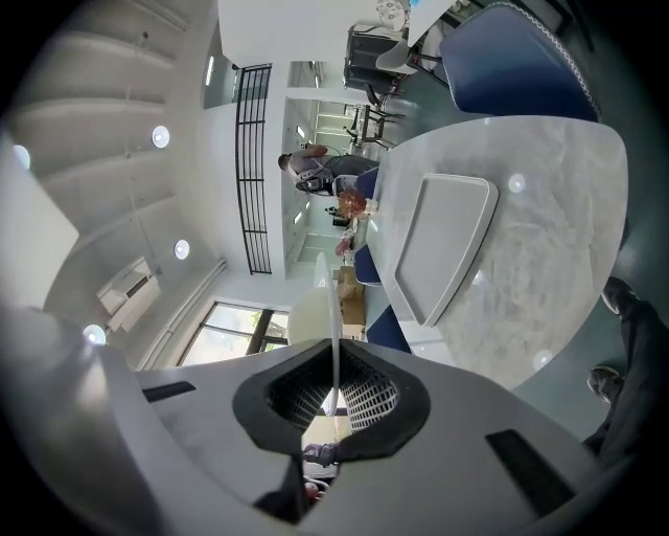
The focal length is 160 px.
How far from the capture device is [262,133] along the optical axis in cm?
303.9

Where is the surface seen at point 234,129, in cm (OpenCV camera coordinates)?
(-255.0, -334.7, 286.1)

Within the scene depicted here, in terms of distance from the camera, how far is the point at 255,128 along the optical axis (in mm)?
2933

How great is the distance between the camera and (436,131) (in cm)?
37.3

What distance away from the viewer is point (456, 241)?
1.048 feet

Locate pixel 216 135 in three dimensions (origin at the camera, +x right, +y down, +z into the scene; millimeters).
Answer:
(-3112, -3312, 2866)

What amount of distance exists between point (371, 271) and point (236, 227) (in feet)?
15.909

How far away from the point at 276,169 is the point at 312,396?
446.2 centimetres

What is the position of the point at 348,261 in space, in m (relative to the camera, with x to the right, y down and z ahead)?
(0.461, -0.047, 5.806)

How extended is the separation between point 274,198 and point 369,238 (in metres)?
3.718

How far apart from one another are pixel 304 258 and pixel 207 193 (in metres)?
3.931

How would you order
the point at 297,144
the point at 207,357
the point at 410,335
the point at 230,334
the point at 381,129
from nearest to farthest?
the point at 410,335, the point at 381,129, the point at 207,357, the point at 230,334, the point at 297,144

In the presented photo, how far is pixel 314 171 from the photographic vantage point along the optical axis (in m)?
1.499

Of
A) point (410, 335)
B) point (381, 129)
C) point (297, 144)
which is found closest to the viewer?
point (410, 335)

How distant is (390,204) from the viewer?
76.7 cm

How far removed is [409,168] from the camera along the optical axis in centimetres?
56.8

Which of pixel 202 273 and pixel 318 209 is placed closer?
pixel 202 273

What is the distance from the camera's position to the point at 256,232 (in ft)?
14.648

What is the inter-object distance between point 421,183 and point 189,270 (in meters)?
6.654

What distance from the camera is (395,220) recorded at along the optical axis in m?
0.690

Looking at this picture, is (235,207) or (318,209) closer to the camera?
(235,207)

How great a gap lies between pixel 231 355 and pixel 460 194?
4728mm

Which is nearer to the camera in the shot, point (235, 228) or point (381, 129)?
point (381, 129)
